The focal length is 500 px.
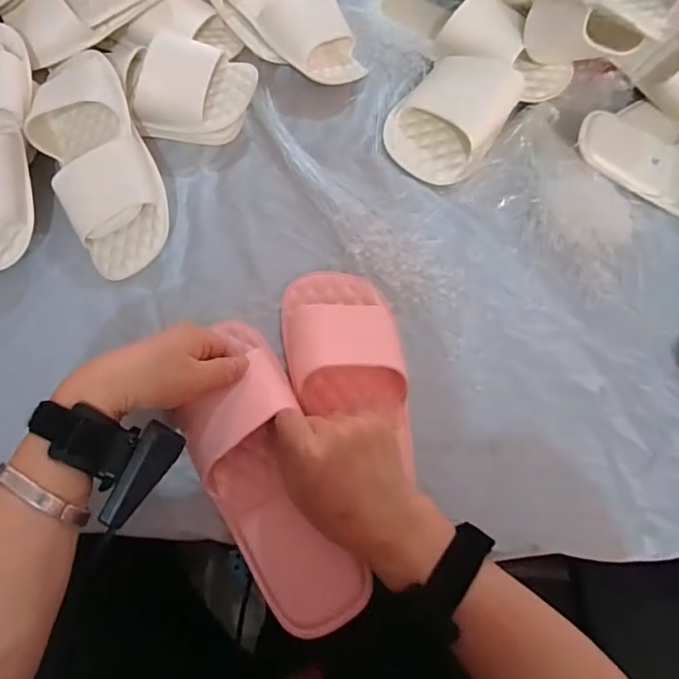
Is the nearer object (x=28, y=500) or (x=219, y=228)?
(x=28, y=500)

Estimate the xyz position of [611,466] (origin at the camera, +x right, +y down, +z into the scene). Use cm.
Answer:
(20.9, 9.6, 45.5)

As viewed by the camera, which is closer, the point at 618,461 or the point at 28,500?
the point at 28,500

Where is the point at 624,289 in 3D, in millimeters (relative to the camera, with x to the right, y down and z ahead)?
(254, -50, 508)

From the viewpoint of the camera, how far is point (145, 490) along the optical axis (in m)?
0.334

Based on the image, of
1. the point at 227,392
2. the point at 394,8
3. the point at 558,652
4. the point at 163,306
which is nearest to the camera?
the point at 558,652

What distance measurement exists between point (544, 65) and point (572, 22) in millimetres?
52

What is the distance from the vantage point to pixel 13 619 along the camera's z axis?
0.258 m

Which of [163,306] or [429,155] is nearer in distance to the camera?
[163,306]

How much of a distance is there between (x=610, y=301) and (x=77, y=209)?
495 millimetres

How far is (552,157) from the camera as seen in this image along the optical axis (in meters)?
0.538

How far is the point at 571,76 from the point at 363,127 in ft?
0.797

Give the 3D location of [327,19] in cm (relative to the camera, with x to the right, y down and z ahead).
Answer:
(-1.6, -38.0, 56.3)

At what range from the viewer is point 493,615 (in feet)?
1.097

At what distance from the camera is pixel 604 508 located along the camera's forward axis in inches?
17.58

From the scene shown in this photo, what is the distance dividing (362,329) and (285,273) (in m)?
0.099

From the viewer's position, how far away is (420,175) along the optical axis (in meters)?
0.537

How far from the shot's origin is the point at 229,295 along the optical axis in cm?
46.6

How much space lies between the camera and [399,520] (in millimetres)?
341

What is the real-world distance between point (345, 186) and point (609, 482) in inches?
13.39

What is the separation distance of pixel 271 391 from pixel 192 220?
21.6 cm

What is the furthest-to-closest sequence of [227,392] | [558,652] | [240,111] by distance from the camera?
[240,111]
[227,392]
[558,652]

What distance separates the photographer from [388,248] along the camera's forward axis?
1.578ft
